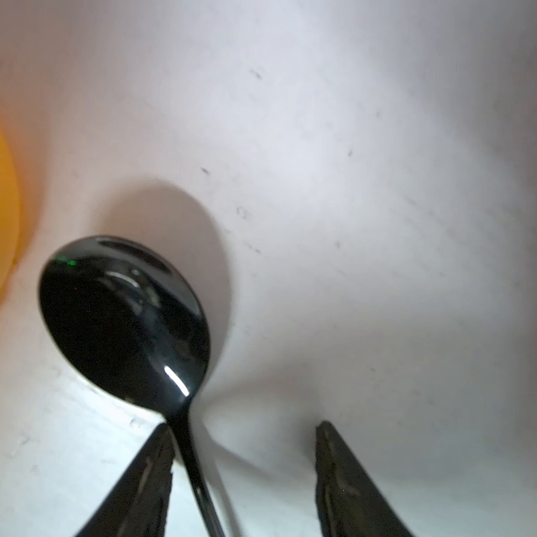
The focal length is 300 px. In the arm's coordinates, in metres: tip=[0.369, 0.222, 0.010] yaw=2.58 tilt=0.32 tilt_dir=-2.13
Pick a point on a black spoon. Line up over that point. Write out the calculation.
Black spoon: at (121, 310)
Going straight down, the gripper lands at: (239, 439)
Error right in the image: about -0.030 m
Error up in the image: about 0.042 m
Image right, in the arm's axes = (cos(yaw), sin(yaw)) = (cos(2.58), sin(2.58)) = (-0.846, 0.533)
Image up, in the arm's axes = (-sin(yaw), cos(yaw)) = (-0.533, -0.846)
Move = error right * image right + error up * image up = -0.030 * (-0.846, 0.533) + 0.042 * (-0.533, -0.846) = (0.003, -0.052) m
Goal = tip + move = (0.369, 0.222) + (0.003, -0.052) = (0.372, 0.170) m
Length of the move = sqrt(0.003^2 + (-0.052)^2) = 0.052 m
Lined up to begin with (within 0.02 m)? 0.052 >= 0.02, so no
